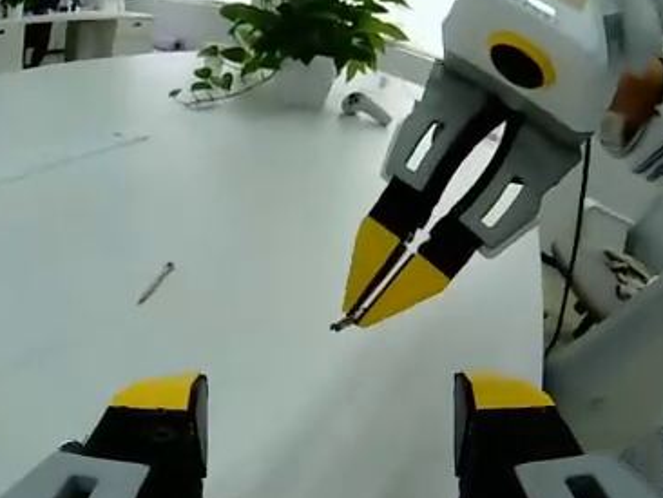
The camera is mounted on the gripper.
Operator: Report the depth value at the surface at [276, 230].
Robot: The surface at [276, 230] sits about 392 mm away.
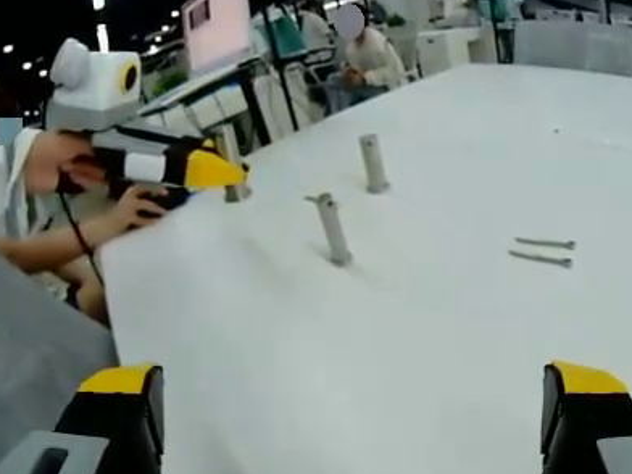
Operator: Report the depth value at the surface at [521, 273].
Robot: The surface at [521, 273] sits about 218 mm away.
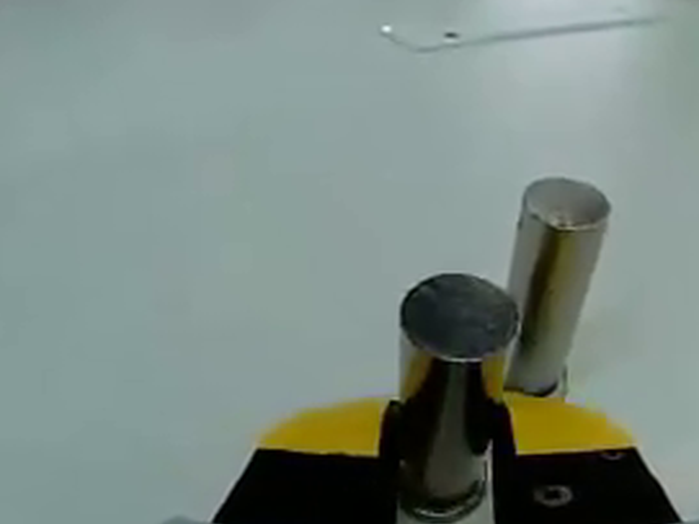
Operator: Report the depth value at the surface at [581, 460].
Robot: The surface at [581, 460] sits about 82 mm away.
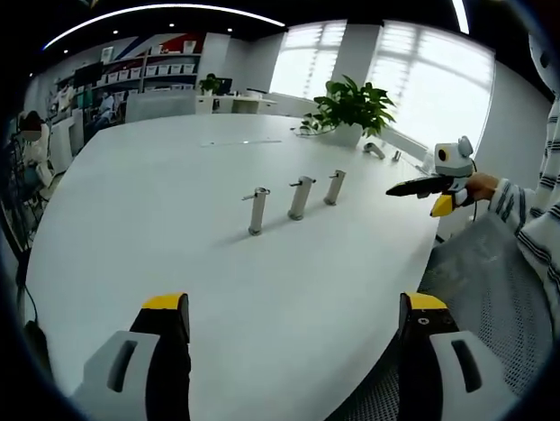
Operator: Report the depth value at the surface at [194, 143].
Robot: The surface at [194, 143] sits about 492 mm away.
